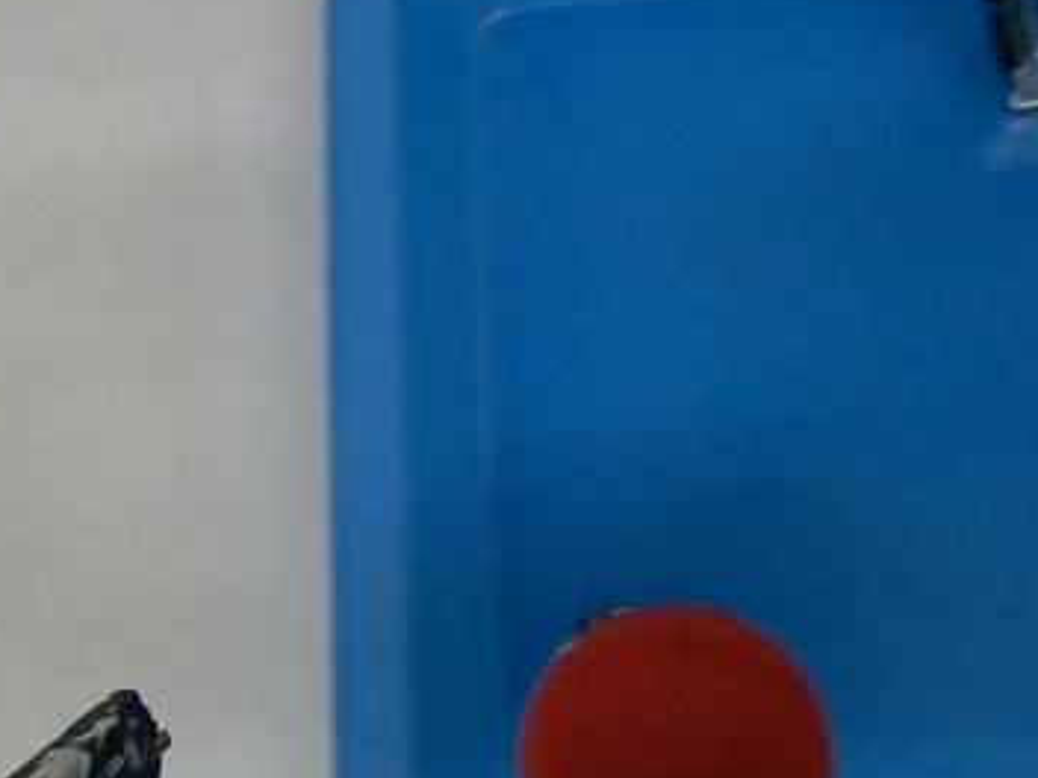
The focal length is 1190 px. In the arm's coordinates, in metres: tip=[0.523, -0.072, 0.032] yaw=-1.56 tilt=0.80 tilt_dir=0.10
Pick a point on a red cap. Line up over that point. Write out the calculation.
Red cap: at (673, 761)
Spot straight below the gripper: (663, 733)
Gap right in the image: about 0.001 m
Gap up in the image: about -0.004 m
Image right, in the arm's axes = (cos(yaw), sin(yaw)) = (cos(-1.56), sin(-1.56)) = (0.011, -1.000)
Image up, in the arm's axes = (-sin(yaw), cos(yaw)) = (1.000, 0.011)
Move = gap right * image right + gap up * image up = 0.001 * (0.011, -1.000) + (-0.004) * (1.000, 0.011) = (-0.004, -0.001) m
New position = tip + move = (0.523, -0.072) + (-0.004, -0.001) = (0.519, -0.073) m
Distance to move = sqrt((-0.004)^2 + (-0.001)^2) = 0.004 m
Lined up before moving (within 0.02 m)? 0.004 < 0.02, so yes
